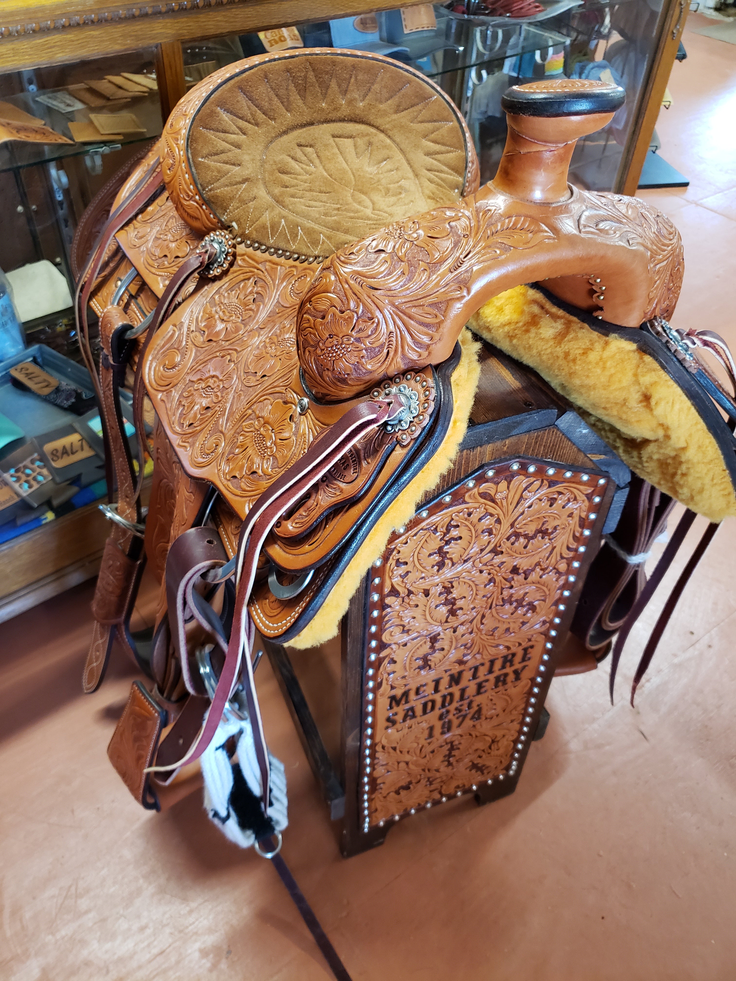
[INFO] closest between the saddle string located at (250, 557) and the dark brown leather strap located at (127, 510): The saddle string
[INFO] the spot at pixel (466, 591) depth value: 1044 mm
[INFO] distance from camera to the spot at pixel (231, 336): 1087 mm
